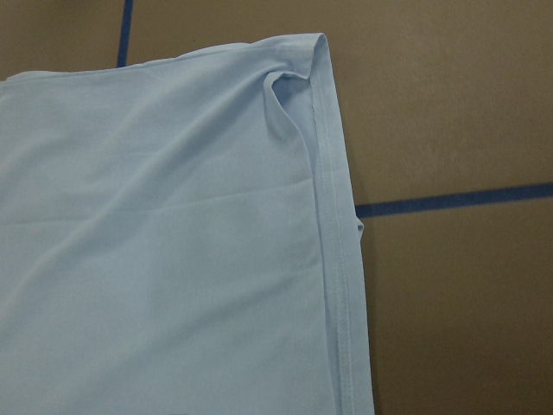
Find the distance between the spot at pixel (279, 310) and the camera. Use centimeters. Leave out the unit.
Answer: 26.9
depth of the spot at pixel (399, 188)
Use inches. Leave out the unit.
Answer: 11.0
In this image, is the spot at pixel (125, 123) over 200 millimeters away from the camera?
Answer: Yep.
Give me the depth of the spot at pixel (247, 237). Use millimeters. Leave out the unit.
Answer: 293
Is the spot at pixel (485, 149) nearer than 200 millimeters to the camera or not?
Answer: Nope.
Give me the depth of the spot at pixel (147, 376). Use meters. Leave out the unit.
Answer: 0.274
